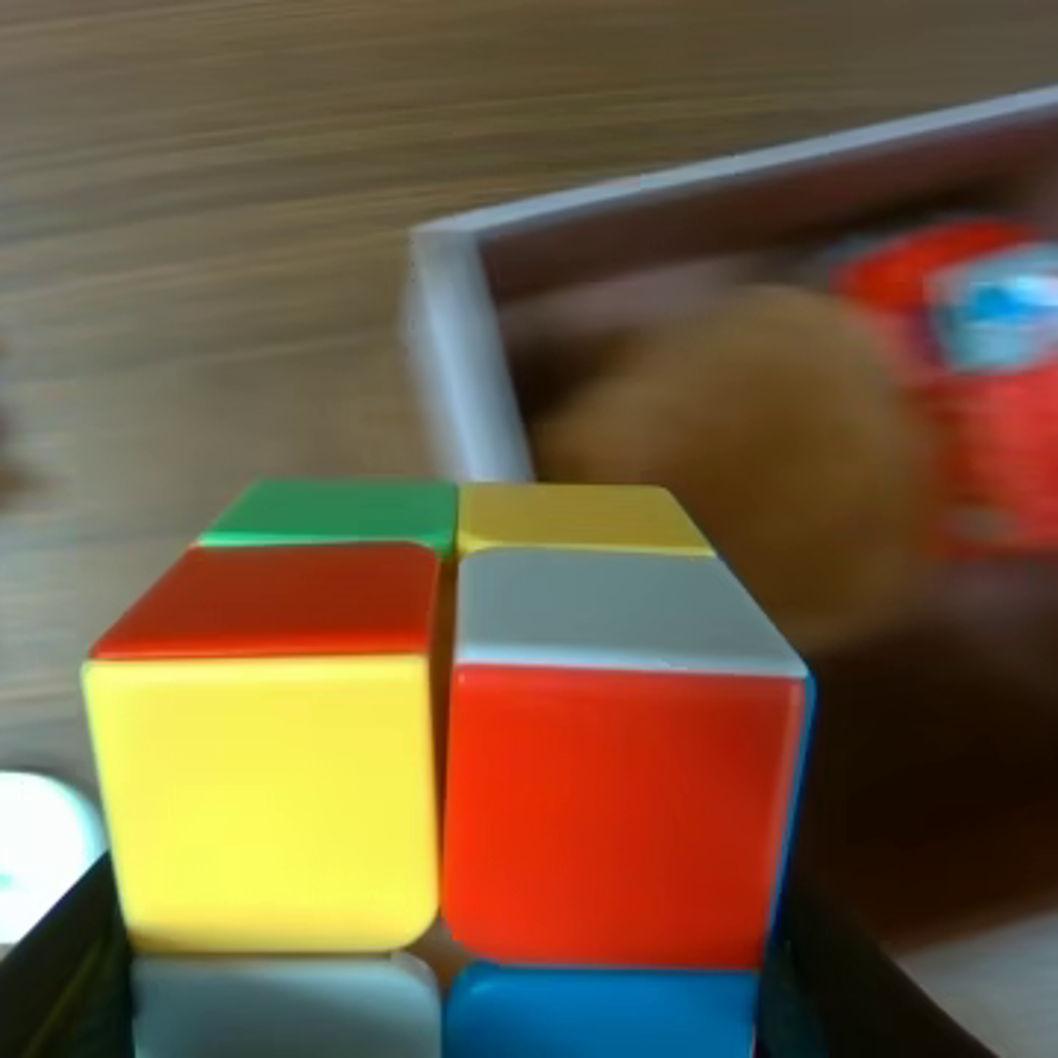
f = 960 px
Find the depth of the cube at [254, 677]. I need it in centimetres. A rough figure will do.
6 cm
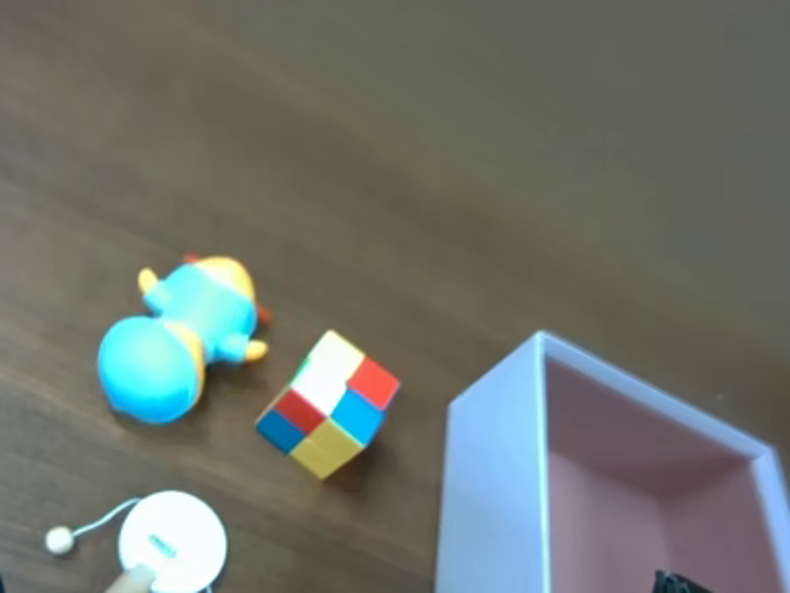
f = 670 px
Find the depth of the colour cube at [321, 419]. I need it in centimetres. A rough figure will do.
34 cm
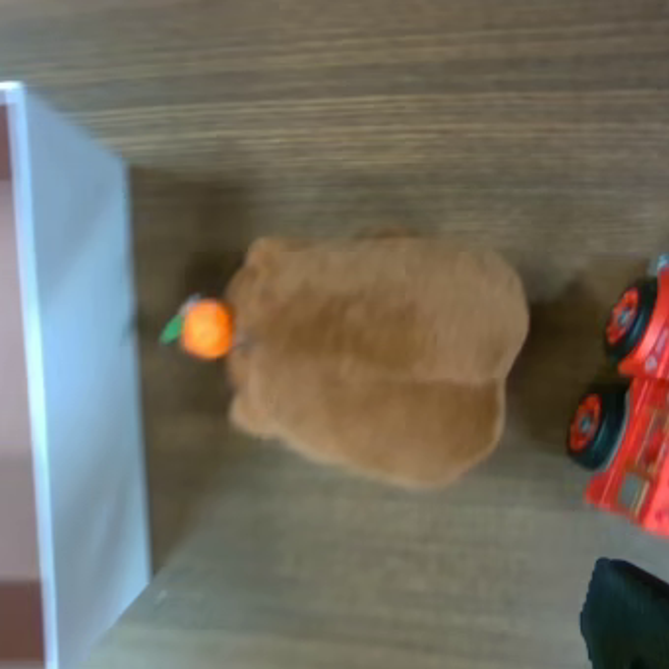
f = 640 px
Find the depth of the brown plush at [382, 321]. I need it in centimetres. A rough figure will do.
19 cm
